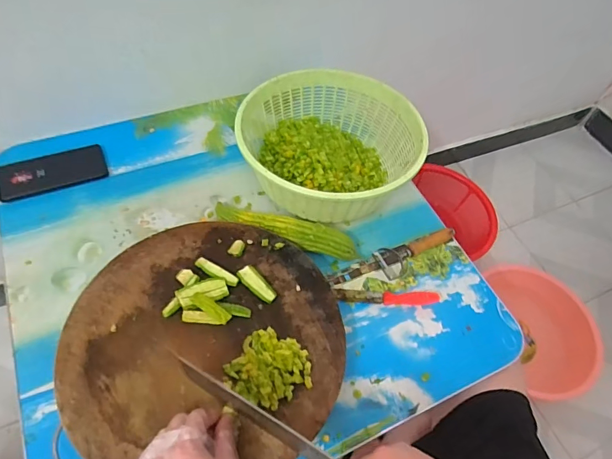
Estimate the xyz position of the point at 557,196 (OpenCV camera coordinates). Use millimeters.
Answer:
(797, -104, 1346)

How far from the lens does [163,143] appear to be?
75.6cm

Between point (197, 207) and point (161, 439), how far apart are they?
36.5cm

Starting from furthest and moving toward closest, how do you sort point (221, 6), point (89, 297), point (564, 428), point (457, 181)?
1. point (457, 181)
2. point (564, 428)
3. point (221, 6)
4. point (89, 297)

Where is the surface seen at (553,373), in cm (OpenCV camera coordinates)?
(60.2, 35.2, 103.3)

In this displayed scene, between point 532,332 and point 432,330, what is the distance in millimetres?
607

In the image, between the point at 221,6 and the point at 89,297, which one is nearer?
the point at 89,297

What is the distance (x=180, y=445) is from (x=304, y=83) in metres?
0.58

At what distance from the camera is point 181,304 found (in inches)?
21.13

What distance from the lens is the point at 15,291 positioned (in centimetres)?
58.7

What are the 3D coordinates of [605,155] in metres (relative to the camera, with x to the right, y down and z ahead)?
(1.004, -0.249, 1.423)

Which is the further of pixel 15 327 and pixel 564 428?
pixel 564 428

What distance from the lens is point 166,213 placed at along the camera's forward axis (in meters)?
0.68

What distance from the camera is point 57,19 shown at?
2.317ft

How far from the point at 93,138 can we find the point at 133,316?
377mm

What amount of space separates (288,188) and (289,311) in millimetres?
172

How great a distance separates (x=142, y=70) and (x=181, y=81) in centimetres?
7.2

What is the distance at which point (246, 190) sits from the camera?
71.8cm

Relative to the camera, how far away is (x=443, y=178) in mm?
1294

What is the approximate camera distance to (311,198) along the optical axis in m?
0.60

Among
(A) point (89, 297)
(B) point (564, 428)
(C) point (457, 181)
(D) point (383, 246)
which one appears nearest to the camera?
(A) point (89, 297)

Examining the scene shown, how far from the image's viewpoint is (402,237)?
705 mm

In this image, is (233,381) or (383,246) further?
(383,246)
